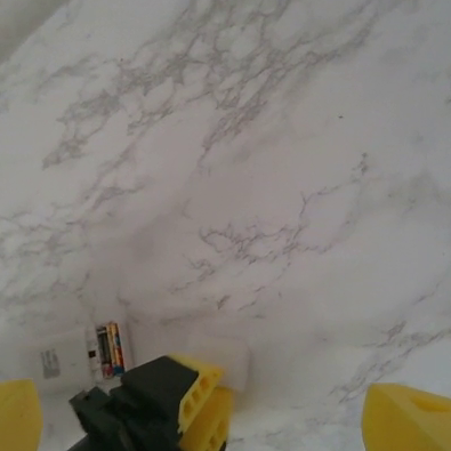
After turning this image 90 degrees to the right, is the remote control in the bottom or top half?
top
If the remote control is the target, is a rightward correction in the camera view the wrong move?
yes
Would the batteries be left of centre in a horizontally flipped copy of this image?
no
